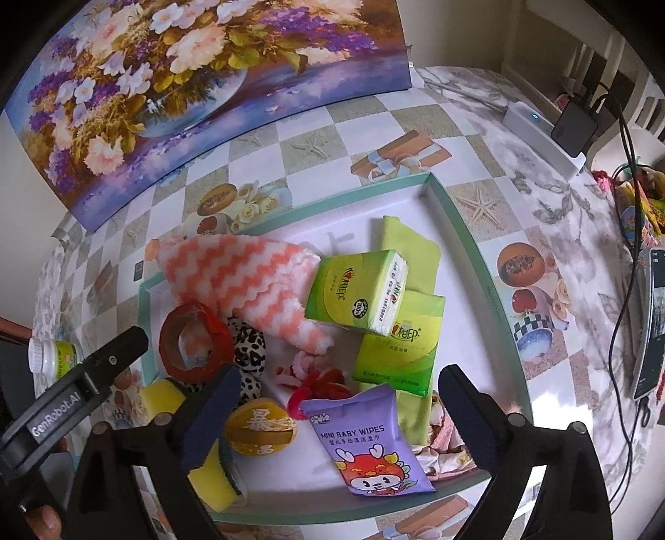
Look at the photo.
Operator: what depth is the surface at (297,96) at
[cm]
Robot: approximately 24.5 centimetres
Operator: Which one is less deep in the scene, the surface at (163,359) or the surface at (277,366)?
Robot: the surface at (163,359)
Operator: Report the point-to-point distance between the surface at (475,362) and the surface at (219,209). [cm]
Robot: approximately 27.7 centimetres
